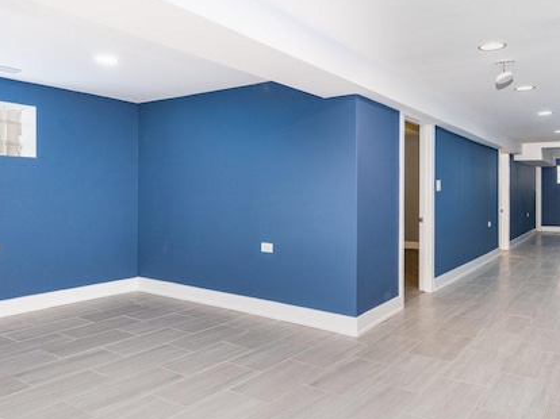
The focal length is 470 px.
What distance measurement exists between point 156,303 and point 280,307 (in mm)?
1540

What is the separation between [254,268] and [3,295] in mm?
2514

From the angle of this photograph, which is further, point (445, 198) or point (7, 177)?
point (445, 198)

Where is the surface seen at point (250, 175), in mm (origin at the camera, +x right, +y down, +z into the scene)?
(-303, -366, 4955)

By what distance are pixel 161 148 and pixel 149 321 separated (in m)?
2.15

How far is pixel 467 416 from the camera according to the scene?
2713 mm

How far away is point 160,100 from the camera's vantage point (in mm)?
5769

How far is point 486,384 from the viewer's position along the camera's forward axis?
3.16 m

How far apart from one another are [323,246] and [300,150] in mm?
949

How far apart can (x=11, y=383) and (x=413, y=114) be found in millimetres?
4397

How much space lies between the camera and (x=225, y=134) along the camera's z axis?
5.18 m

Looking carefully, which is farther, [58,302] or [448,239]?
[448,239]

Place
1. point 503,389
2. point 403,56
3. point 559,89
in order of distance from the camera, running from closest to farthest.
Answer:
point 503,389 < point 403,56 < point 559,89

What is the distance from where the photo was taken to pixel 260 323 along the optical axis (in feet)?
15.0

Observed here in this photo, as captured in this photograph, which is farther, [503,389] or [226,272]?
[226,272]

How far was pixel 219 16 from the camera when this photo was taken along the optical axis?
2436 mm

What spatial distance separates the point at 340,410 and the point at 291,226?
6.92ft

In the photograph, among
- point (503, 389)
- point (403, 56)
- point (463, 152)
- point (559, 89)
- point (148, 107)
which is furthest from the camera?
point (463, 152)

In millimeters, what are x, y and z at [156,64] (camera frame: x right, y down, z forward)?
(-1095, -1291, 4161)

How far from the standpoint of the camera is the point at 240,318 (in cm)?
479

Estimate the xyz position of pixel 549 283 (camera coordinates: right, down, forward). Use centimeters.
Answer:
(379, 103, 658)

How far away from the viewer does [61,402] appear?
116 inches

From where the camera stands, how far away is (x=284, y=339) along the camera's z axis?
410 cm
